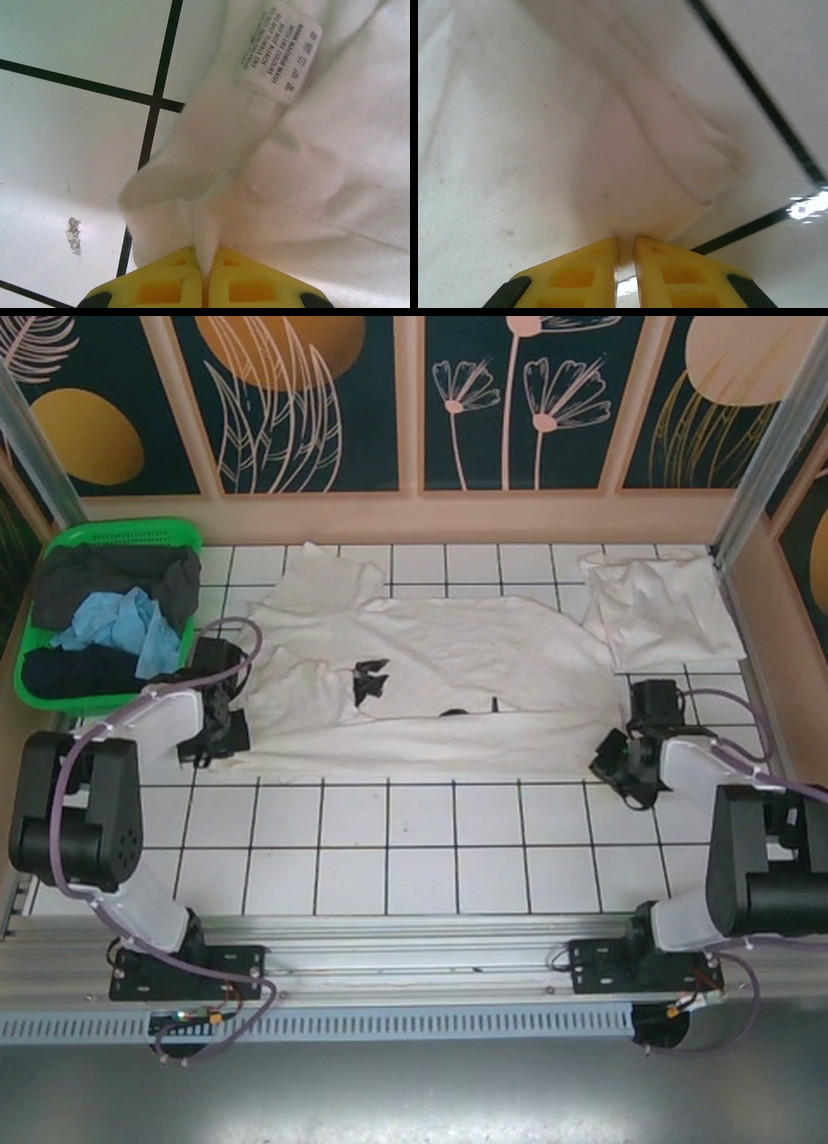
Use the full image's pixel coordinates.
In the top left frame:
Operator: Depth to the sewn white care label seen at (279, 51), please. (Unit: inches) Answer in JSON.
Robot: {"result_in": 3.9}
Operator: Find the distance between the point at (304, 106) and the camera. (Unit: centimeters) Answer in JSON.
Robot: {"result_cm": 9.7}
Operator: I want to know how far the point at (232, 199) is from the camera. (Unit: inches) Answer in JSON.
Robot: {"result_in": 4.1}
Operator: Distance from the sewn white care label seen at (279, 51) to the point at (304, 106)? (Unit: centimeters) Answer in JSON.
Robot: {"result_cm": 2.1}
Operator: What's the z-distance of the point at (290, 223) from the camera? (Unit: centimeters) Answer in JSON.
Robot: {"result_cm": 10.2}
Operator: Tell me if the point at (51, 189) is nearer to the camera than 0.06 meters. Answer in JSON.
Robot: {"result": false}
